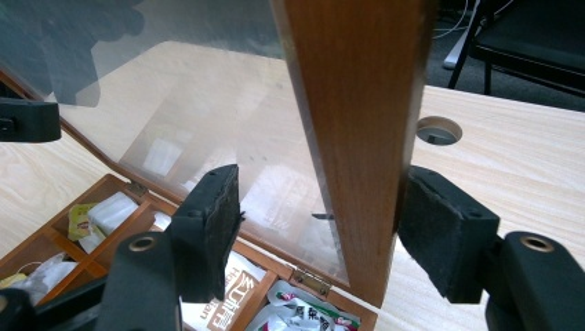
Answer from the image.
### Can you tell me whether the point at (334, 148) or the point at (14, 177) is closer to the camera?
The point at (334, 148).

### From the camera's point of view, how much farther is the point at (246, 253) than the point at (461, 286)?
Approximately 130 millimeters.

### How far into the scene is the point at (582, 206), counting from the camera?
Approximately 252 millimeters.

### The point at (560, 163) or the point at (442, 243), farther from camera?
The point at (560, 163).

